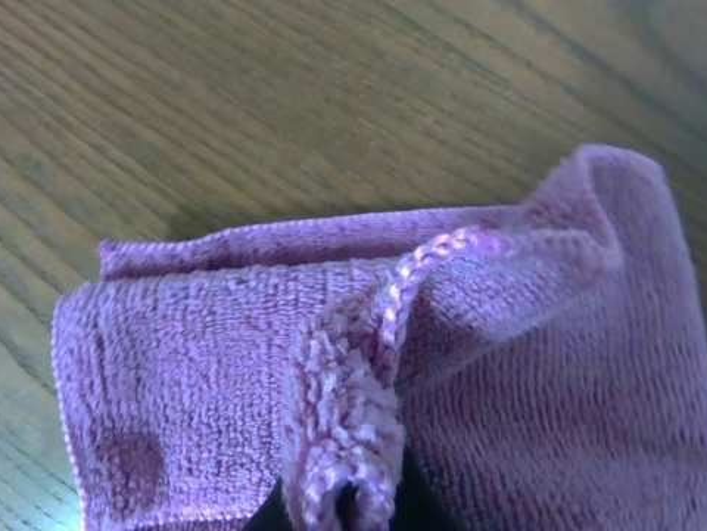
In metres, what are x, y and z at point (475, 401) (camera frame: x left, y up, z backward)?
(-0.034, -0.038, -0.135)

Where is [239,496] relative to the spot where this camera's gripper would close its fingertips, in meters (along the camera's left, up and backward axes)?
(0.029, -0.029, -0.035)

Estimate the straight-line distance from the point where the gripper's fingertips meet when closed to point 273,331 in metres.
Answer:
0.04

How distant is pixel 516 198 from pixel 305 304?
82mm

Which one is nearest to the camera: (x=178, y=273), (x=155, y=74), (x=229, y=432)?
(x=229, y=432)

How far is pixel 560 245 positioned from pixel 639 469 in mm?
70

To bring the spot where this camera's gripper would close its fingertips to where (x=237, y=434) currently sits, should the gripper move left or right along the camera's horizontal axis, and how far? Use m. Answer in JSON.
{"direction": "left", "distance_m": 0.029}

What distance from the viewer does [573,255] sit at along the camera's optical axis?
129mm

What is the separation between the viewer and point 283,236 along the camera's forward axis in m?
0.16

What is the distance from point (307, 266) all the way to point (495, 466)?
0.249ft

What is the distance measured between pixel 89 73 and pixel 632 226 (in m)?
0.20

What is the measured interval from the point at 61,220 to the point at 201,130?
5.8cm

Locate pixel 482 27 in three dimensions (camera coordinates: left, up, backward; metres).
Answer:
(-0.047, 0.086, -0.173)

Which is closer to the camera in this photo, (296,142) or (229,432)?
(229,432)

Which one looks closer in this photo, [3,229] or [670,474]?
[670,474]

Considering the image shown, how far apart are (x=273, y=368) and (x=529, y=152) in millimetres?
111

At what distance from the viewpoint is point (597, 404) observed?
0.14 m

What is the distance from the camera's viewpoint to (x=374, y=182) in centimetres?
16.4

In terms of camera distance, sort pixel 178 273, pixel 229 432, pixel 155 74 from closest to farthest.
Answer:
pixel 229 432, pixel 178 273, pixel 155 74

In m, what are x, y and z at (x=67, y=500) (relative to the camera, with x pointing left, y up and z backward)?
(0.091, -0.075, -0.149)

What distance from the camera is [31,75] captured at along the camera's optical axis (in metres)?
0.17

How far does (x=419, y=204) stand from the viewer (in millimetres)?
163

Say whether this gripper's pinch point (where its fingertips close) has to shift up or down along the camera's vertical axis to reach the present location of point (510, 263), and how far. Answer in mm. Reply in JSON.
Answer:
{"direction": "up", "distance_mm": 35}

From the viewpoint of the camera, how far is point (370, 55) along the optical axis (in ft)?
0.56

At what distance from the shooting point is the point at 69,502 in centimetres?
14.9

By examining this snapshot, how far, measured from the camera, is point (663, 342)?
0.14 metres
